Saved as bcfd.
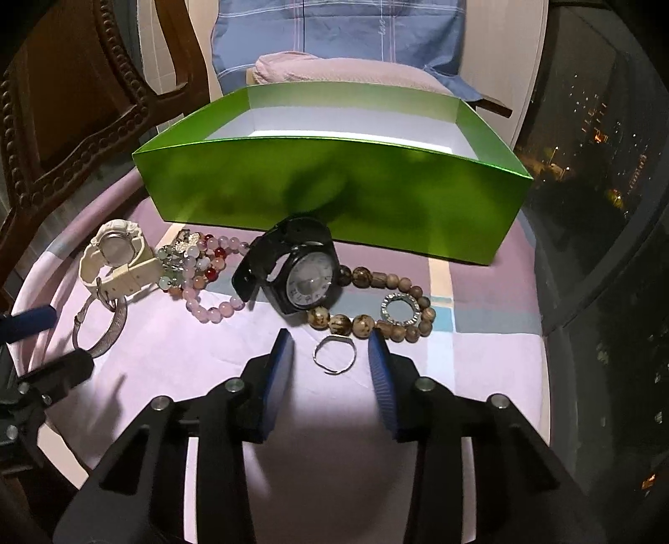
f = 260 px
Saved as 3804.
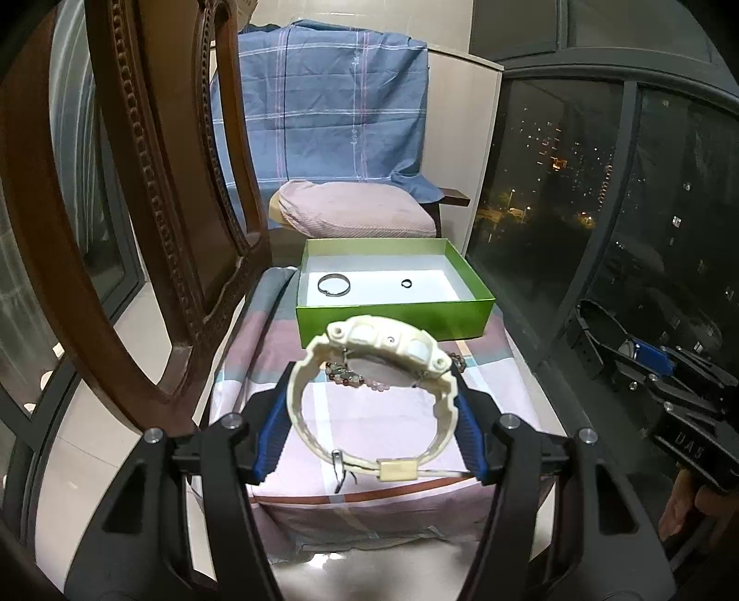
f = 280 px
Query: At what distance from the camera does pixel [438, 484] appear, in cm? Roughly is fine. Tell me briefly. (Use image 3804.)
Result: Depth: 23 centimeters.
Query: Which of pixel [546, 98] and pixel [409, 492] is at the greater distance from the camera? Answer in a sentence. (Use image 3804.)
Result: That would be pixel [546, 98].
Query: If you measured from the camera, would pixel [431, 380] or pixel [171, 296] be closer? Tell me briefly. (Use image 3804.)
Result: Looks like pixel [431, 380].
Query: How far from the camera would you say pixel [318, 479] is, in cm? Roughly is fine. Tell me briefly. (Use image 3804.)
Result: 23 centimeters or so.
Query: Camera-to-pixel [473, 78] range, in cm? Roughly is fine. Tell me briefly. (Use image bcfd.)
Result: 68 centimeters or so.
